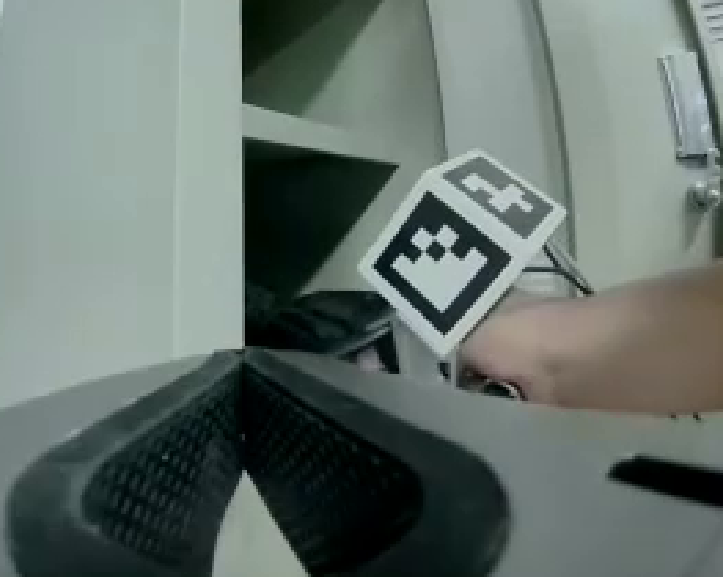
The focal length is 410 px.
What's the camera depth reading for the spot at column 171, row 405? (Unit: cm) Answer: around 8.7 centimeters
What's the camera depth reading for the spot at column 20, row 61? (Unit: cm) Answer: around 22.6 centimeters
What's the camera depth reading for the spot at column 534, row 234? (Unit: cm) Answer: around 20.0 centimeters
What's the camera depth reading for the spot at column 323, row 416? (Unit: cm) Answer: around 9.3 centimeters
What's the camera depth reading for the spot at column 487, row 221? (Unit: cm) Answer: around 19.7 centimeters
